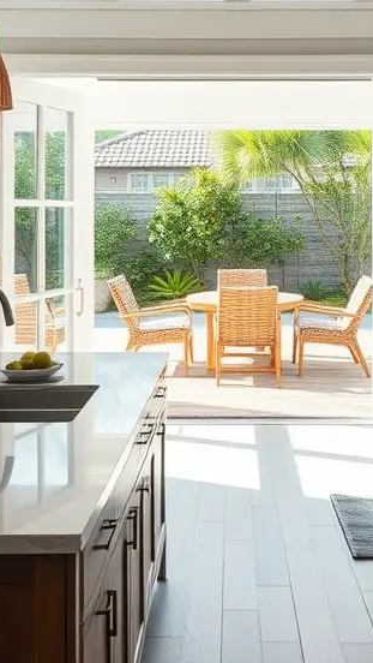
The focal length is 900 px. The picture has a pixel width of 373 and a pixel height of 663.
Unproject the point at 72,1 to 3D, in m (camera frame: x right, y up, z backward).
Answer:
(-0.61, 1.74, -4.63)

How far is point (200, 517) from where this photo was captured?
409 centimetres

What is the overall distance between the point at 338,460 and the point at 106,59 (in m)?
2.50

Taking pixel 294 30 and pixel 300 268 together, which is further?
pixel 300 268

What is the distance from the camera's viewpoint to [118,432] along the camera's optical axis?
2095mm

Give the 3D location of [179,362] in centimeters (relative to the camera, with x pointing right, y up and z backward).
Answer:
(-6, -27, -826)

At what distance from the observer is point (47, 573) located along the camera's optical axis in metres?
1.47

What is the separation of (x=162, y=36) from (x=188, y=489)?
91.6 inches

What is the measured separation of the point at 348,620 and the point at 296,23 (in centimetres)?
300

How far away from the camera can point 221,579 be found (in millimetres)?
3412

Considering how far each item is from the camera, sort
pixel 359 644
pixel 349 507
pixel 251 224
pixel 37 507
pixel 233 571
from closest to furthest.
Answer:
pixel 37 507 → pixel 359 644 → pixel 233 571 → pixel 349 507 → pixel 251 224

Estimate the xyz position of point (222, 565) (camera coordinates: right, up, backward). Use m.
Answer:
(0.14, -0.88, -3.55)

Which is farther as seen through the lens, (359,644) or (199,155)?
(199,155)

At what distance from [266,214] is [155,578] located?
8835mm

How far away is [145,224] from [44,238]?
675 centimetres

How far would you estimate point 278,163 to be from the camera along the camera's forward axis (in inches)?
424

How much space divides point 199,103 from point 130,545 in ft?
18.1

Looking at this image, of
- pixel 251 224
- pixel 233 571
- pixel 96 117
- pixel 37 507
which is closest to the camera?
pixel 37 507

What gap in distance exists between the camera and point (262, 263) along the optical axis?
11515 millimetres

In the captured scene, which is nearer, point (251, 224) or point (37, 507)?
point (37, 507)

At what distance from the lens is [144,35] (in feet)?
15.2

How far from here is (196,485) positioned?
453 cm

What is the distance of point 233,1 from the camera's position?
4.59 meters
